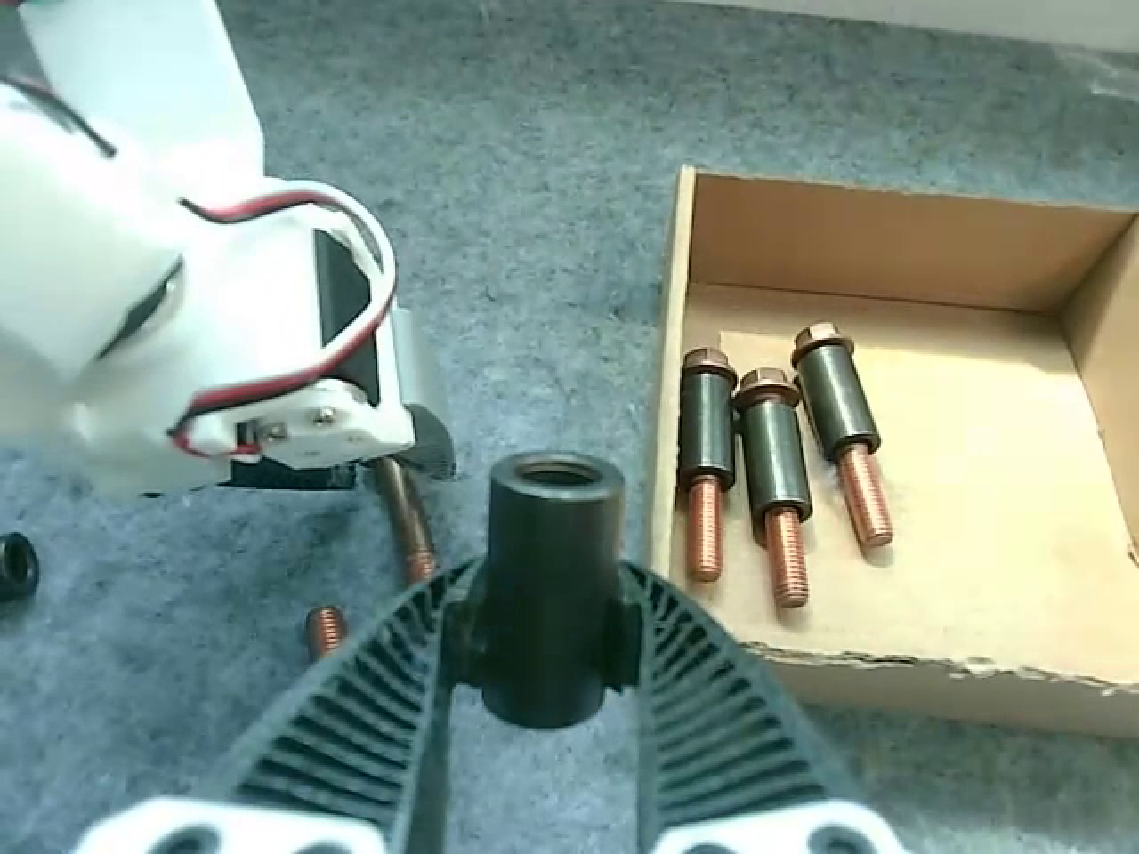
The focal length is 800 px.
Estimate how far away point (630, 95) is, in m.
0.365
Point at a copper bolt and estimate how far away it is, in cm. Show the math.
Location: (860, 479)
Endpoints: (851, 446), (878, 547)
Size in the image = √((878 - 851)² + (547 - 446)²) = 105 px
True size ≈ 3.1 cm
Depth = focal length × true size / size in the image = 800 × 3.1 / 105 = 23.6 cm
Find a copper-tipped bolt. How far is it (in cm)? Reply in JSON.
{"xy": [705, 472], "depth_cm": 23.5}
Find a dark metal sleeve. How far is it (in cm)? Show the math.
Location: (828, 374)
Endpoints: (810, 412), (863, 393)
Size in the image = √((863 - 810)² + (412 - 393)²) = 56 px
True size ≈ 1.7 cm
Depth = focal length × true size / size in the image = 800 × 1.7 / 56 = 24.3 cm
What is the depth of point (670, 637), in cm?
10.3
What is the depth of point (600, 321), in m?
0.287
